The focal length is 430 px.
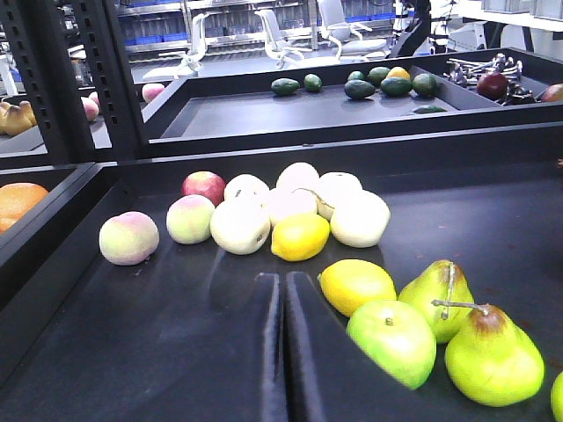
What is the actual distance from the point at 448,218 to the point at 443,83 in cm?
74.3

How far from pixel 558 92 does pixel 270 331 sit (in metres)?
1.22

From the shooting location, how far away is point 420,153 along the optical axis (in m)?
0.83

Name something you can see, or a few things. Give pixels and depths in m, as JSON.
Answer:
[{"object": "green apple", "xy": [396, 341], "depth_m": 0.374}, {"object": "black shelf", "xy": [133, 352], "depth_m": 0.487}, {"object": "red apple", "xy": [203, 185], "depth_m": 0.736}, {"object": "lemon", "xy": [357, 287], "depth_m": 0.468}]

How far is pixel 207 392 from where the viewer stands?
0.07m

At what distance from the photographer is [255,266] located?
0.61 meters

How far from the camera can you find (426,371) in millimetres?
378

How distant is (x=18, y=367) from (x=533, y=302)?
57.6 centimetres

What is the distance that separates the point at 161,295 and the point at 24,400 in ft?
0.61

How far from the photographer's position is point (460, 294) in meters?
0.42

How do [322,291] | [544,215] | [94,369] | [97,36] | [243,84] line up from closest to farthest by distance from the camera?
[94,369]
[322,291]
[544,215]
[97,36]
[243,84]

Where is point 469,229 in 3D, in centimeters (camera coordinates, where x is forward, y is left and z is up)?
(64.4, -28.0, -4.8)

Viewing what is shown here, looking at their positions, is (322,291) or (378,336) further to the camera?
(322,291)

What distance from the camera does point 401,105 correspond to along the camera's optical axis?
50.14 inches

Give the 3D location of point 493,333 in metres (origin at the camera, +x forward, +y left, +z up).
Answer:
(0.359, -0.176, -0.112)

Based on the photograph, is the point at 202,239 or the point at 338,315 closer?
the point at 338,315

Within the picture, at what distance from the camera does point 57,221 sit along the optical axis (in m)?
0.67

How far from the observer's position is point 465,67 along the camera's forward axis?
150.0cm
